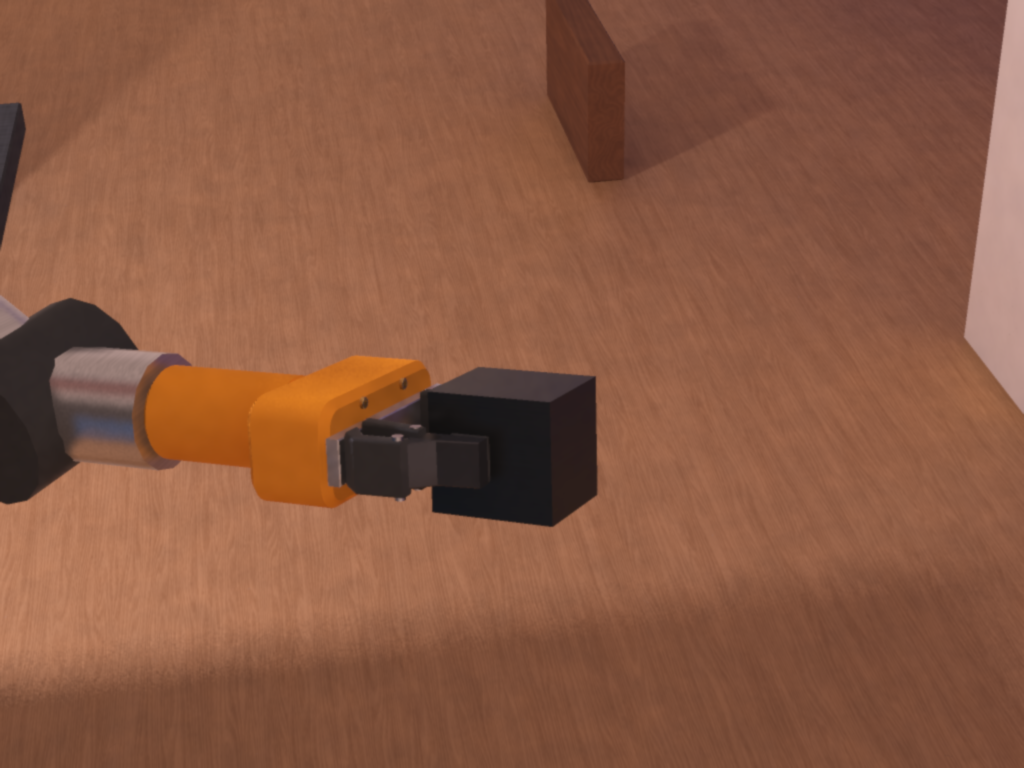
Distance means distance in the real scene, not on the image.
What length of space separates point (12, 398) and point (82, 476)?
165.9cm

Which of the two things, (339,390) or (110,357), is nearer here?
(339,390)

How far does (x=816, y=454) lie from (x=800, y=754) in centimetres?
58.7

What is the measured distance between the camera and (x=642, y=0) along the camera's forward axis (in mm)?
3950

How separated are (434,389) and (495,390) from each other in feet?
0.08

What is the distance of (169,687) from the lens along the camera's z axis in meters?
1.97

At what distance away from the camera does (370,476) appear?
657 millimetres

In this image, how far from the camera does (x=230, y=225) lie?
3.00 meters

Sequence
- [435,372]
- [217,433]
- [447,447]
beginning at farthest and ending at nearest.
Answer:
[435,372], [217,433], [447,447]

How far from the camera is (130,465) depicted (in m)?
0.75

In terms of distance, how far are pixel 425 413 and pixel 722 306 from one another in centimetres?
202.3

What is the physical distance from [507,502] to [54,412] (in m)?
0.21

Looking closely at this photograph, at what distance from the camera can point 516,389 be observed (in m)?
0.67

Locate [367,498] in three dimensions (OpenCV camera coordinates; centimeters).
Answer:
(-19.2, 15.2, 228.5)

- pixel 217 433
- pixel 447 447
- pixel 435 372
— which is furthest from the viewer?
pixel 435 372

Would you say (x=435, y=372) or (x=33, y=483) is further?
(x=435, y=372)

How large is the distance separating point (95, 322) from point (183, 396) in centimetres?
8.0

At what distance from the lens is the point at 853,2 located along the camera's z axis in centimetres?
390.5

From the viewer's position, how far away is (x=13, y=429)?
0.74 m

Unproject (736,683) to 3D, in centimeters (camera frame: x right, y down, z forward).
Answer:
(25.5, 34.0, 195.7)

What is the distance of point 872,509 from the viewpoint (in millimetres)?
2237

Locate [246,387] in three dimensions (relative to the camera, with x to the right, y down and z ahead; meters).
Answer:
(-0.111, 0.001, 0.718)
